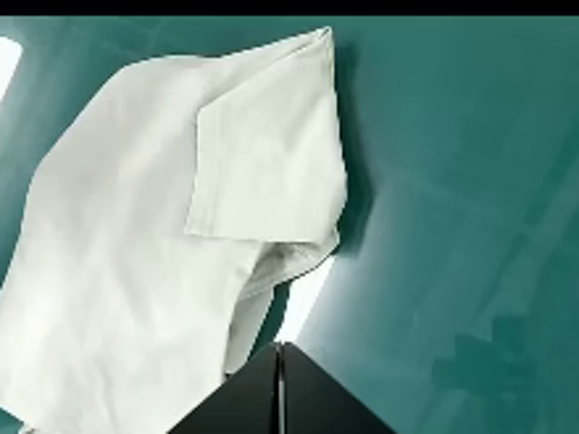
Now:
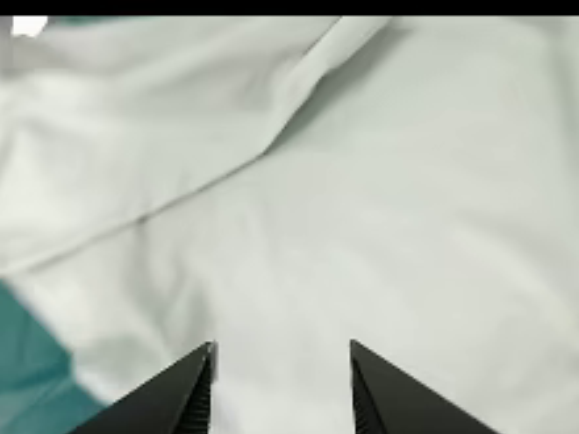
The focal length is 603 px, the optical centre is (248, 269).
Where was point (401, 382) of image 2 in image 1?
on the gripper
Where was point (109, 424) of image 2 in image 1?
on the gripper
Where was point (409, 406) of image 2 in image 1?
on the gripper
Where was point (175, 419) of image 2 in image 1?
on the gripper
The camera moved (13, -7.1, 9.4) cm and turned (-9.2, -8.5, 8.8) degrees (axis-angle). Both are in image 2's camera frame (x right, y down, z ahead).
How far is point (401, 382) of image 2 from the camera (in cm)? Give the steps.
In image 1: it moves with the camera, so can't triangulate
Estimated depth ≈ 13.6 cm
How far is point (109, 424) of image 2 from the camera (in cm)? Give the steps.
In image 1: it moves with the camera, so can't triangulate
Estimated depth ≈ 11.8 cm
